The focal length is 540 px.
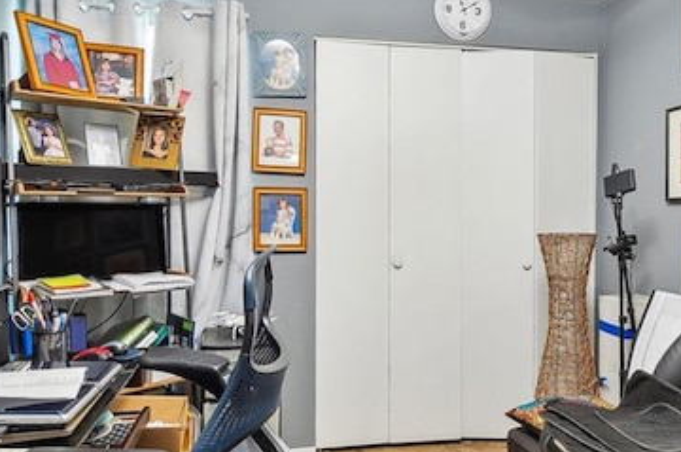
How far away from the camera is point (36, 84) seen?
2221 mm

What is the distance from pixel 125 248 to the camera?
2.63 metres

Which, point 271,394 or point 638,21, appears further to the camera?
point 638,21

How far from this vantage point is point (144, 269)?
8.73ft

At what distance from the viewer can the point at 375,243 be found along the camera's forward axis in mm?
2981

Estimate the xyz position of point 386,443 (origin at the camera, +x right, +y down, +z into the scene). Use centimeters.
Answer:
(26, 120, 304)

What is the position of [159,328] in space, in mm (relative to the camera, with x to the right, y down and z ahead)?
(-808, 455, 2494)

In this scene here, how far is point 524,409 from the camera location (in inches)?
89.7

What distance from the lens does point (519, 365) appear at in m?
3.06

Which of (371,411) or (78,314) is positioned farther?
(371,411)

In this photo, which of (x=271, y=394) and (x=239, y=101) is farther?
(x=239, y=101)

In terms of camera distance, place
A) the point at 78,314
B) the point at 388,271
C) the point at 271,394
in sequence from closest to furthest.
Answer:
the point at 271,394, the point at 78,314, the point at 388,271

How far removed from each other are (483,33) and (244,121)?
147cm

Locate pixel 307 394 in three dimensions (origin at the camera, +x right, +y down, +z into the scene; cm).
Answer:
(-17, 92, 301)

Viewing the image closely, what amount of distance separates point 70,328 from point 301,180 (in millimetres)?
1317

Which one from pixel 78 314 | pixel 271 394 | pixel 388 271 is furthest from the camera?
pixel 388 271

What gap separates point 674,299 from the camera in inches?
95.8

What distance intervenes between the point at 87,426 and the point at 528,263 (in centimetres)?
240

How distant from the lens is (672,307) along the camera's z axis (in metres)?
2.43

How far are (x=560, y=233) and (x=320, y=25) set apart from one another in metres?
1.76

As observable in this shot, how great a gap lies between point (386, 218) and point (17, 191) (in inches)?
68.0

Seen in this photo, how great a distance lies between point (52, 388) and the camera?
4.40ft

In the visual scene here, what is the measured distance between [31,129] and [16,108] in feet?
0.53
